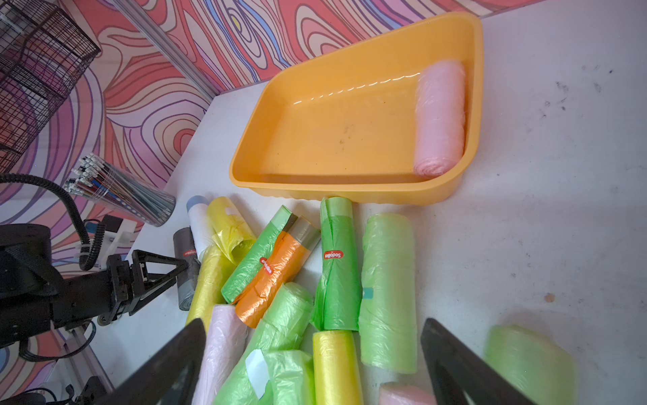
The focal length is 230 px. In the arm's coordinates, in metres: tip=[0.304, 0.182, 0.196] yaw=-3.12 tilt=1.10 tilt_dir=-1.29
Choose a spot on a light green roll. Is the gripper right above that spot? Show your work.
Light green roll: pixel (387, 311)
Spot straight below the gripper: (385, 348)
Gap right in the picture ≈ 0.007 m
Gap up in the picture ≈ 0.027 m
Picture right, in the arm's axes = (cos(yaw), sin(yaw)) = (cos(-3.12), sin(-3.12)) = (-1.000, -0.022)
Picture up, in the arm's axes = (-sin(yaw), cos(yaw)) = (0.022, -1.000)
Move = gap right * picture right + gap up * picture up = 0.007 * (-1.000, -0.022) + 0.027 * (0.022, -1.000) = (-0.006, -0.027) m
Target = tip + move = (0.304, 0.182) + (-0.006, -0.027) = (0.298, 0.155) m
Distance to move = sqrt((-0.006)^2 + (-0.027)^2) = 0.028 m
Lined up (within 0.02 m)? 0.028 >= 0.02, so no
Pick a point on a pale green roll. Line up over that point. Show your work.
Pale green roll: pixel (281, 326)
Spot straight below the gripper: (385, 348)
Gap right in the picture ≈ -0.113 m
Gap up in the picture ≈ 0.020 m
Picture right, in the arm's axes = (cos(yaw), sin(yaw)) = (cos(-3.12), sin(-3.12)) = (-1.000, -0.022)
Picture up, in the arm's axes = (-sin(yaw), cos(yaw)) = (0.022, -1.000)
Move = gap right * picture right + gap up * picture up = -0.113 * (-1.000, -0.022) + 0.020 * (0.022, -1.000) = (0.113, -0.018) m
Target = tip + move = (0.304, 0.182) + (0.113, -0.018) = (0.417, 0.164) m
Distance to move = sqrt(0.113^2 + (-0.018)^2) = 0.114 m
Lined up to begin with (within 0.02 m)? 0.114 >= 0.02, so no
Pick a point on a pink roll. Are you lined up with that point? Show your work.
Pink roll: pixel (441, 83)
Spot straight below the gripper: (385, 348)
Gap right in the picture ≈ 0.118 m
Gap up in the picture ≈ 0.263 m
Picture right, in the arm's axes = (cos(yaw), sin(yaw)) = (cos(-3.12), sin(-3.12)) = (-1.000, -0.022)
Picture up, in the arm's axes = (-sin(yaw), cos(yaw)) = (0.022, -1.000)
Move = gap right * picture right + gap up * picture up = 0.118 * (-1.000, -0.022) + 0.263 * (0.022, -1.000) = (-0.112, -0.266) m
Target = tip + move = (0.304, 0.182) + (-0.112, -0.266) = (0.192, -0.084) m
Distance to move = sqrt((-0.112)^2 + (-0.266)^2) = 0.289 m
Lined up (within 0.02 m)? 0.289 >= 0.02, so no
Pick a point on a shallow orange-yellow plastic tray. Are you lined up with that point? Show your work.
Shallow orange-yellow plastic tray: pixel (329, 138)
Spot straight below the gripper: (385, 348)
Gap right in the picture ≈ -0.055 m
Gap up in the picture ≈ 0.303 m
Picture right, in the arm's axes = (cos(yaw), sin(yaw)) = (cos(-3.12), sin(-3.12)) = (-1.000, -0.022)
Picture up, in the arm's axes = (-sin(yaw), cos(yaw)) = (0.022, -1.000)
Move = gap right * picture right + gap up * picture up = -0.055 * (-1.000, -0.022) + 0.303 * (0.022, -1.000) = (0.062, -0.302) m
Target = tip + move = (0.304, 0.182) + (0.062, -0.302) = (0.366, -0.120) m
Distance to move = sqrt(0.062^2 + (-0.302)^2) = 0.308 m
Lined up (within 0.02 m)? 0.308 >= 0.02, so no
